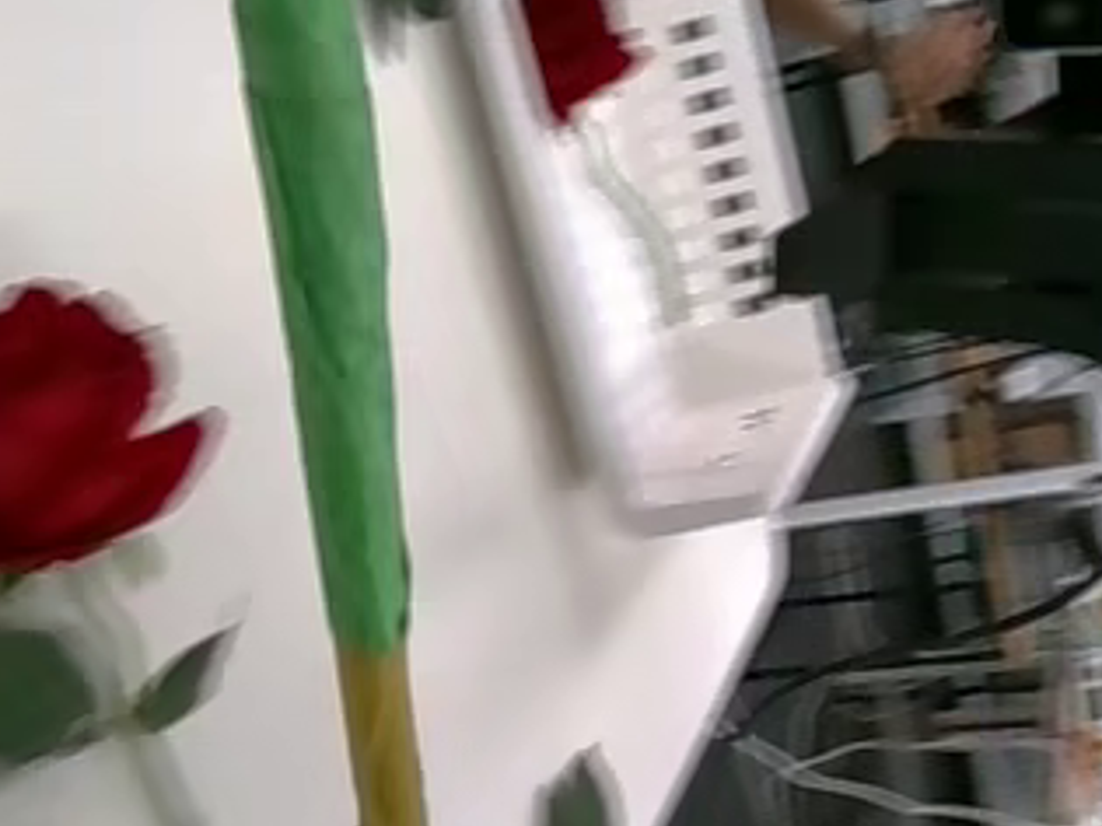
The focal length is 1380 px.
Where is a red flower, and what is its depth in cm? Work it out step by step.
Location: (571, 33)
Opposite edges: (537, 57), (610, 15)
Size in pixels = sqrt((610 - 537)^2 + (57 - 15)^2) = 84 px
Physical size: about 4.9 cm
Depth = focal length * physical size / size in pixels = 1380 * 4.9 / 84 = 80.5 cm
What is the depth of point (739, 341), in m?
1.030
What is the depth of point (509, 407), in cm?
78.1
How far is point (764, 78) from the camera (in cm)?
96.1
